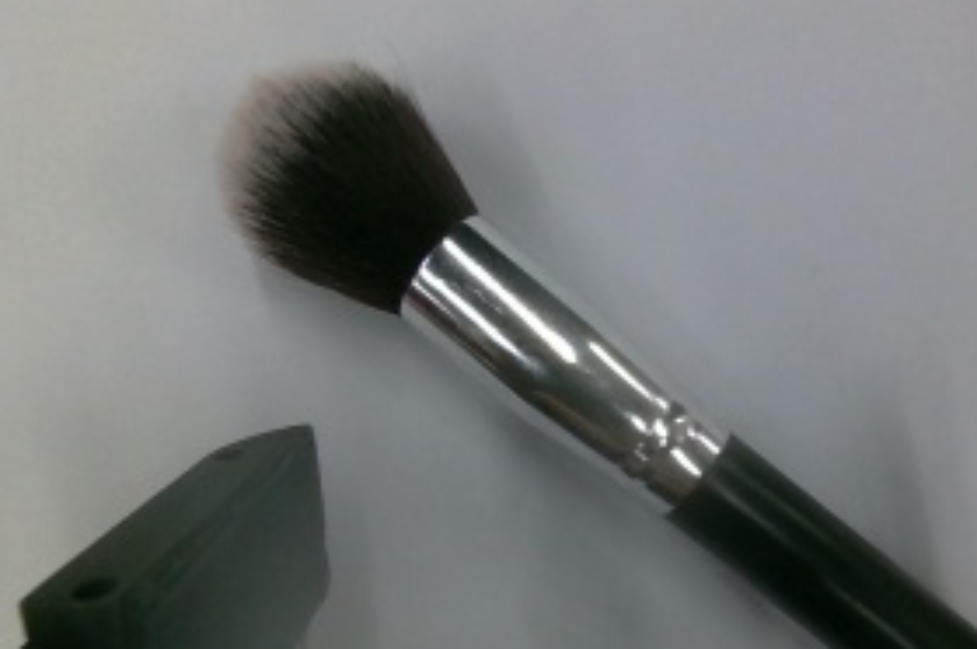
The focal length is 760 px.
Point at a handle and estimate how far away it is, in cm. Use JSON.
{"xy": [748, 511], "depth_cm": 11.0}
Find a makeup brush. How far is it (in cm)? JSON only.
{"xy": [354, 204], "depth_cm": 10.1}
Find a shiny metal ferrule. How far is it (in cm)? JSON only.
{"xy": [479, 308], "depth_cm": 10.7}
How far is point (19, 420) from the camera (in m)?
0.133
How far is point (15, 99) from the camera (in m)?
0.131
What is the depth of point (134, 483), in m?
0.131
